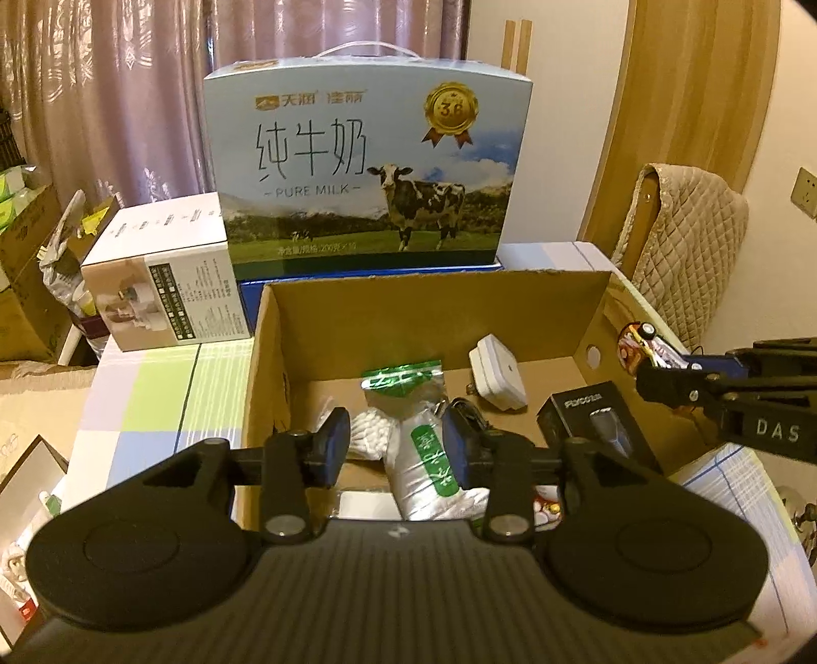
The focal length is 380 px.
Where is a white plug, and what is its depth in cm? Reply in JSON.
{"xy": [498, 381], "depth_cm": 33.0}
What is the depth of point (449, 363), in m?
0.387
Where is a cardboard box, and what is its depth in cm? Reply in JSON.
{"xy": [160, 280], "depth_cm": 33.1}
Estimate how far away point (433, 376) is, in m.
0.367
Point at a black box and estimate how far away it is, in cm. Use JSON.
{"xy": [594, 411], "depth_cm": 31.0}
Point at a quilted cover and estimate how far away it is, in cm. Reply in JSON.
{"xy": [688, 259], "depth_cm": 61.4}
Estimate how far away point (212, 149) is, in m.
0.257
